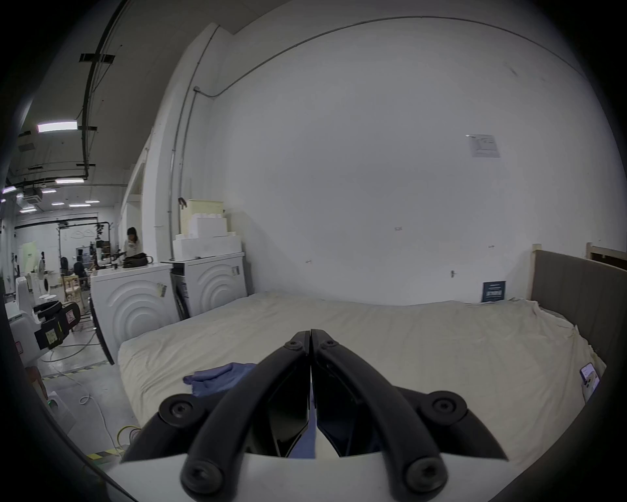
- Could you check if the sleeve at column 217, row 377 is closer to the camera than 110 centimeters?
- Yes.
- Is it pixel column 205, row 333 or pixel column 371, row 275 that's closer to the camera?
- Pixel column 205, row 333.
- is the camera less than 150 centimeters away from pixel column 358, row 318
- Yes.
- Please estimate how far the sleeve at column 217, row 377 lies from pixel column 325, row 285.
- 96.8 centimeters.
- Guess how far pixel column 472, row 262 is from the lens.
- 84.6 centimeters.
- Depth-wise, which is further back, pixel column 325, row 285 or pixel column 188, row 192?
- Pixel column 188, row 192.
